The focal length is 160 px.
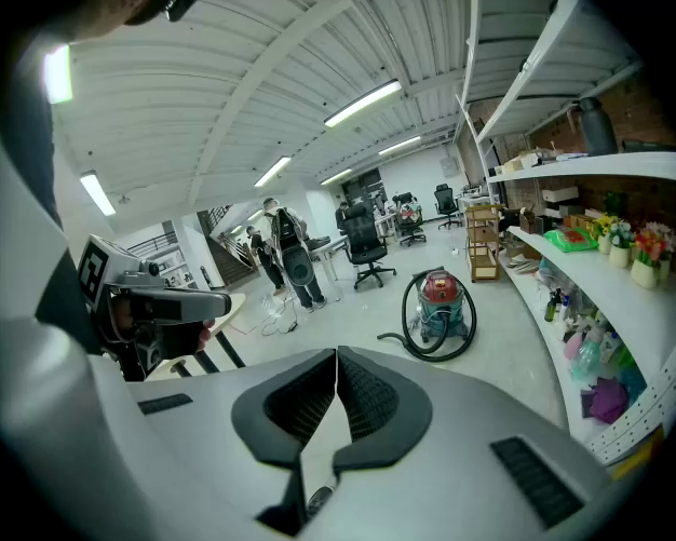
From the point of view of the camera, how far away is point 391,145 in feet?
13.048

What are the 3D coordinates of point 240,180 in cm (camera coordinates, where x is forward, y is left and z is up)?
(342.0, 243.7, 223.5)

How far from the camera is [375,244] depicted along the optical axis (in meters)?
2.543

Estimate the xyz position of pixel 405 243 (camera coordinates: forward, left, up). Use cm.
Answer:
(395.0, -171.2, 68.3)

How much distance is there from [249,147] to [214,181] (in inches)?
48.62

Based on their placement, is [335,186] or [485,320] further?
[335,186]

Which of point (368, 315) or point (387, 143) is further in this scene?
point (387, 143)

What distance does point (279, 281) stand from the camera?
330.3 centimetres

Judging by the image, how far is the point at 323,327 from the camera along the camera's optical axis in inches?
69.88

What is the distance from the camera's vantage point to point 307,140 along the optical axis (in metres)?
2.980

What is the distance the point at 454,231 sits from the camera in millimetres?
3519

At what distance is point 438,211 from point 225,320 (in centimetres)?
521.1

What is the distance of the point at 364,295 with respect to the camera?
218.5 cm

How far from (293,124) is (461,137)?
15.169 ft

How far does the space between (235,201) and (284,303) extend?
3458 mm

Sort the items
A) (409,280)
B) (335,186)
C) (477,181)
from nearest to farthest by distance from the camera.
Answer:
(409,280) < (477,181) < (335,186)

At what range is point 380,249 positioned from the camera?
2.351 metres

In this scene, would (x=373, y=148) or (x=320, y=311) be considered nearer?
(x=320, y=311)

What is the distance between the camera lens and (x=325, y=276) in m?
3.505

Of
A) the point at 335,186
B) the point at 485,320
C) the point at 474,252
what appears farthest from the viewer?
the point at 335,186

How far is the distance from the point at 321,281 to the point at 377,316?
1.885 meters

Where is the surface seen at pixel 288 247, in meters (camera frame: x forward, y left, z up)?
(1.890, 0.585, 0.270)

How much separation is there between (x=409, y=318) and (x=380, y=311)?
0.351m
